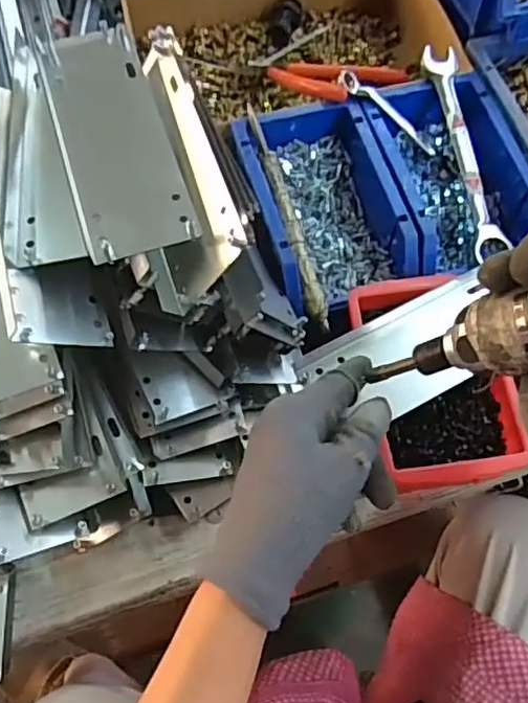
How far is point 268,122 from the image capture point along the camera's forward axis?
0.515 m

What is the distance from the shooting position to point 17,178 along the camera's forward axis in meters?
0.402

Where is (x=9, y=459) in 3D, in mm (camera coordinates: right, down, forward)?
(-154, 67, 380)

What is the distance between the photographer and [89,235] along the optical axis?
36.0 centimetres

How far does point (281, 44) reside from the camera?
24.31 inches

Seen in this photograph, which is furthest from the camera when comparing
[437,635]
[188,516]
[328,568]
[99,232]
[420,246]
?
[328,568]

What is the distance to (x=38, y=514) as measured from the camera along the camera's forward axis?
1.257ft

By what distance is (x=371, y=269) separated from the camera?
485 millimetres

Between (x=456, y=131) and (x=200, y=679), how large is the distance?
0.431 metres

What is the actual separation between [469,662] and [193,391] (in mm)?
357

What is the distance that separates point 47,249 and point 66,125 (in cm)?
12.0

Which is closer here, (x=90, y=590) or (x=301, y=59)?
(x=90, y=590)

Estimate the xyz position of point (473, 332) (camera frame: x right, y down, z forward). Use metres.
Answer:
(0.099, -0.008, 0.298)

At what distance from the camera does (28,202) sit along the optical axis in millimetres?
396

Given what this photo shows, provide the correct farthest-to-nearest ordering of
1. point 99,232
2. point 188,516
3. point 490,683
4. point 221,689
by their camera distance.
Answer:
point 490,683
point 188,516
point 99,232
point 221,689

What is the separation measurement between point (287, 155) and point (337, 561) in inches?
19.31

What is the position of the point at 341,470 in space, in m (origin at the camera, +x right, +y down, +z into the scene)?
(0.038, 0.060, 0.306)

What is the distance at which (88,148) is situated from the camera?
0.460 metres

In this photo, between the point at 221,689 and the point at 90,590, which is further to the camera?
the point at 90,590

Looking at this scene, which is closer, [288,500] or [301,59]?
[288,500]

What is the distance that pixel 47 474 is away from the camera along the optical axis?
0.378 meters

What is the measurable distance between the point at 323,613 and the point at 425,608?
51.4 cm

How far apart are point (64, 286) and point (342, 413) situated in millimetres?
185
